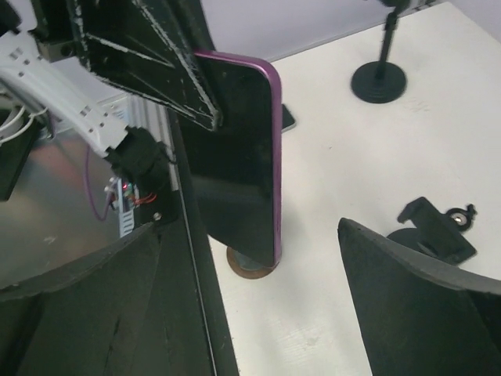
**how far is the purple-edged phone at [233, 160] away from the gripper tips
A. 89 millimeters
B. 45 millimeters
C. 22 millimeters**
B

